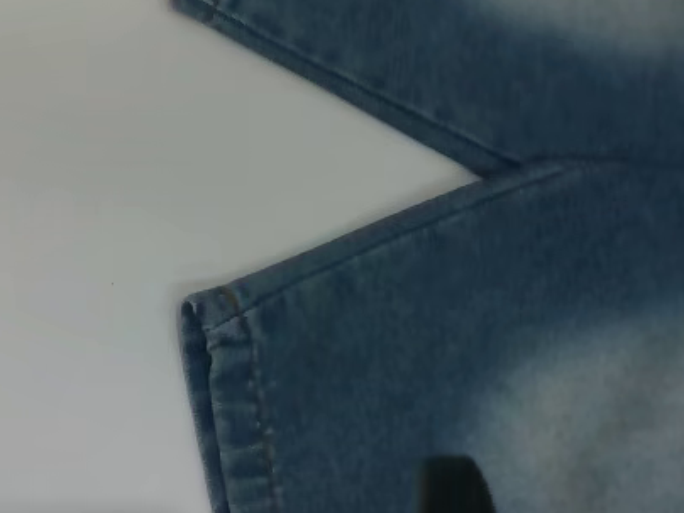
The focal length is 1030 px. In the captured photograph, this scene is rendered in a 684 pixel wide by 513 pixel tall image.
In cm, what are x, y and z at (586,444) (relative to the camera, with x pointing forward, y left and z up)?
(33.6, -7.9, -6.1)

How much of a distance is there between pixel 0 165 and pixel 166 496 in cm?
10.6

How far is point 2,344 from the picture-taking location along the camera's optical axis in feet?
0.948

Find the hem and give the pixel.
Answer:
(244, 469)

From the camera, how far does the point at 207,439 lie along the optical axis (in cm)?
29.9

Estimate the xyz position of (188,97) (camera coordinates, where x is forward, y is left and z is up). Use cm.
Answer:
(31.3, 4.6, 4.8)

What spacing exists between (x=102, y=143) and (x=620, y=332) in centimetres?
17.7

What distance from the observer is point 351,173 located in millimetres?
324

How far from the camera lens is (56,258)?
0.296 metres

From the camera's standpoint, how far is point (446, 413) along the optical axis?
322mm

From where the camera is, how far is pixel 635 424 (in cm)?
34.2

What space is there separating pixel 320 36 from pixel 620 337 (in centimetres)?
13.8

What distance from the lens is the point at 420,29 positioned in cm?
33.6

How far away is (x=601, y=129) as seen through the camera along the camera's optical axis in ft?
1.162

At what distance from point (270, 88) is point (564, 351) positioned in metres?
0.126
